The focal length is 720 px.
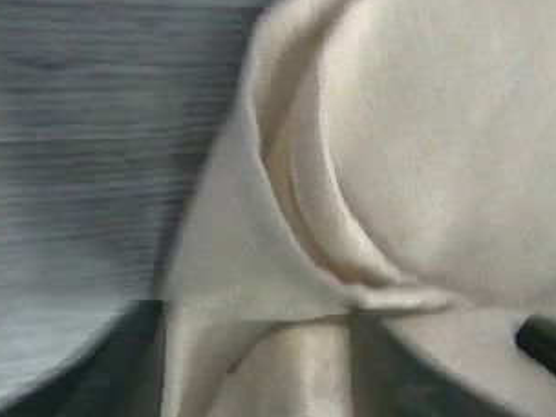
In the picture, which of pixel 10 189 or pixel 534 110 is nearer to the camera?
pixel 10 189

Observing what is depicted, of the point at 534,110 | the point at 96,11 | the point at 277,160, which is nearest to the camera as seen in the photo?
the point at 96,11

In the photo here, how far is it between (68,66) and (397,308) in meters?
0.102

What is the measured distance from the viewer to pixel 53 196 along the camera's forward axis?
0.138m

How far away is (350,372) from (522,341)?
0.317 ft

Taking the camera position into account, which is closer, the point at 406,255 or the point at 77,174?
the point at 77,174

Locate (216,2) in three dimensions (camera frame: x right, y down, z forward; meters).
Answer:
(-0.011, -0.037, 0.132)

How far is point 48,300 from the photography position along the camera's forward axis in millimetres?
150

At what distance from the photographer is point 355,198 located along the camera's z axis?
0.166 meters

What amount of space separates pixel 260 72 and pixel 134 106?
0.025 m

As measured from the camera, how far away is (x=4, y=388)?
0.516ft

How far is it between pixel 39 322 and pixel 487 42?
0.375ft

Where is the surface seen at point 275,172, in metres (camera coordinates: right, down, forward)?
(-0.001, -0.007, 0.151)

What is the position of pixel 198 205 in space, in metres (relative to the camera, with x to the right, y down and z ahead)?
(-0.017, 0.000, 0.151)

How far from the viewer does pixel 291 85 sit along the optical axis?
144 mm

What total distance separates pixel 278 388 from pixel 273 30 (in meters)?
0.077

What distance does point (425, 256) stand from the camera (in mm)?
184

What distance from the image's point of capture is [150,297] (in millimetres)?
160

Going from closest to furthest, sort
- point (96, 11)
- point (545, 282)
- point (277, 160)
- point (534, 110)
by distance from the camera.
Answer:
point (96, 11) → point (277, 160) → point (534, 110) → point (545, 282)

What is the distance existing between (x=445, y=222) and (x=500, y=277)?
0.032 meters

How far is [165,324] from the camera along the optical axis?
0.131 metres

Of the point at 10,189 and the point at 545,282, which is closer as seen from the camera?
the point at 10,189

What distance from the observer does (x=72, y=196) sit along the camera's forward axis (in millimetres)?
140
